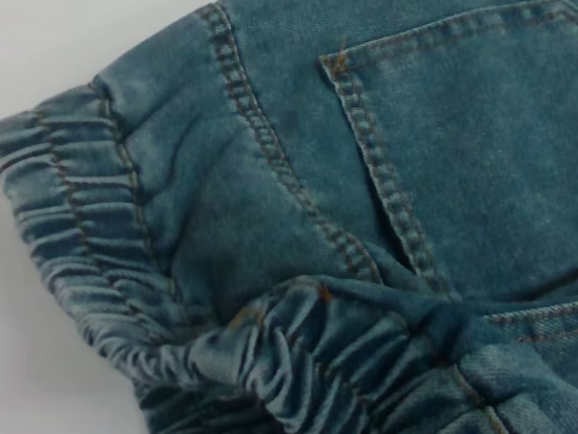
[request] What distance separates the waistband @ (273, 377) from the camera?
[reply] 212 mm
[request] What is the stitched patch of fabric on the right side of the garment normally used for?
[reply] It is a pocket, normally used for holding small personal items.
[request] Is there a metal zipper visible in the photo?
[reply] No, there is no metal zipper visible in the photo.
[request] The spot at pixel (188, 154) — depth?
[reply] 264 mm
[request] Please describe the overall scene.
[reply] A blue denim garment with a gathered elastic edge lies against a plain, pale background. Visible seams run across the fabric, and a stitched pocket appears towards the right. The lower part of the garment is bunched and folded.
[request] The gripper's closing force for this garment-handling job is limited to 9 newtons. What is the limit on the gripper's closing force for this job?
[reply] 9 newtons
